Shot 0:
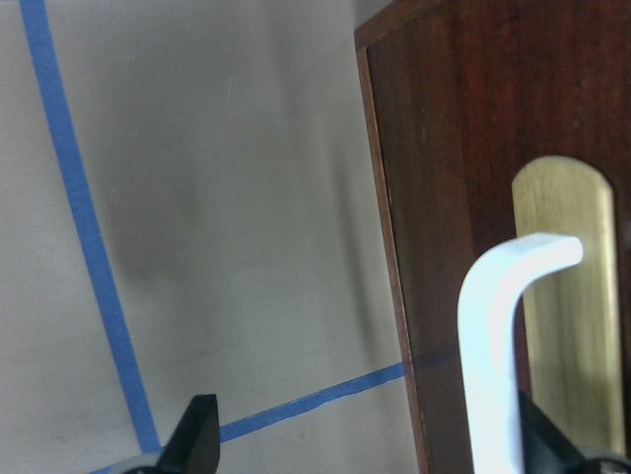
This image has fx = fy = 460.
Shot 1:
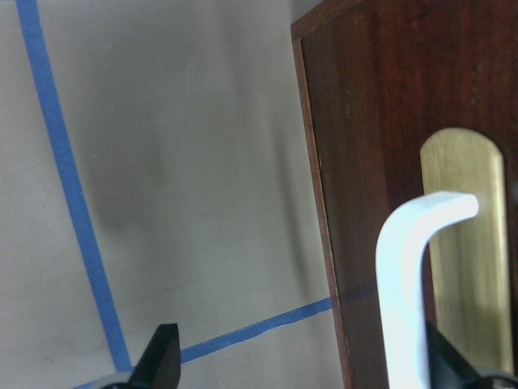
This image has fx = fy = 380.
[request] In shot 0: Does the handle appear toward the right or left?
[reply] right
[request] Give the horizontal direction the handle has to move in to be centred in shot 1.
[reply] left
